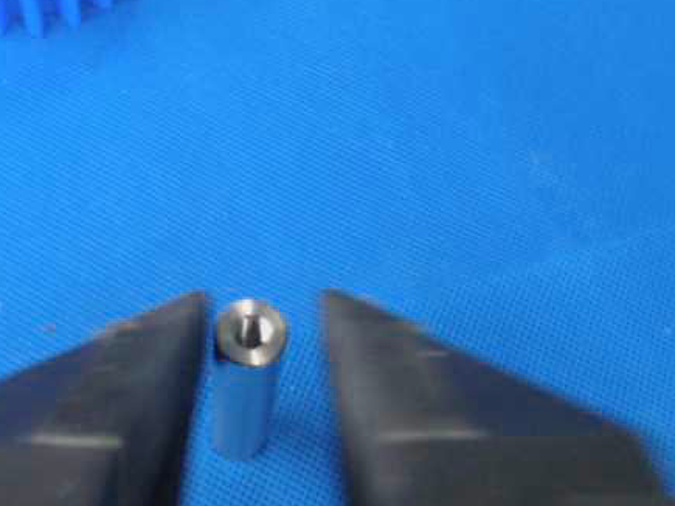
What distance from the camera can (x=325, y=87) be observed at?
9.66 inches

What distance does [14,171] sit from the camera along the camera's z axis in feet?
0.728

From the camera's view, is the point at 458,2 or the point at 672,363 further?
the point at 458,2

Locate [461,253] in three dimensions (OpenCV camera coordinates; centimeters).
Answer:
(2.7, 0.0, 22.5)

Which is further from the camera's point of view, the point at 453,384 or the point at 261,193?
the point at 261,193

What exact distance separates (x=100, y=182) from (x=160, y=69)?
36 millimetres

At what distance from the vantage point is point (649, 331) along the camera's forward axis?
0.220m

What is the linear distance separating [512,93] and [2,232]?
0.126 m

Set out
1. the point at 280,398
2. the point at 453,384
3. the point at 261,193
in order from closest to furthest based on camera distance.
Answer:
1. the point at 453,384
2. the point at 280,398
3. the point at 261,193

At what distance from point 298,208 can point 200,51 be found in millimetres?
51

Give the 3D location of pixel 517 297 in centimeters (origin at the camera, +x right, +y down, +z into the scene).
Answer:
(3.9, 1.0, 22.1)

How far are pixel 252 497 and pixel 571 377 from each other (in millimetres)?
71

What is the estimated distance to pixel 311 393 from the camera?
203 millimetres

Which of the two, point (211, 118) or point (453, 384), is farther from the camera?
point (211, 118)

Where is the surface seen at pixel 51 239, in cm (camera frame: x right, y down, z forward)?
(-6.1, -0.3, 21.4)

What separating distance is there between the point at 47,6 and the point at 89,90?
25mm

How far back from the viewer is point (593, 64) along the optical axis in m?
0.260

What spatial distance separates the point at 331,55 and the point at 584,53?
65 millimetres

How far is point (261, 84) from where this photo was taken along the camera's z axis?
244 mm

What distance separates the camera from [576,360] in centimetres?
21.4

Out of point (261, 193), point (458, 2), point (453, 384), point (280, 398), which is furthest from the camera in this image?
point (458, 2)

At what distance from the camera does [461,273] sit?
222 mm

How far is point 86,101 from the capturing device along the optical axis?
9.23 inches
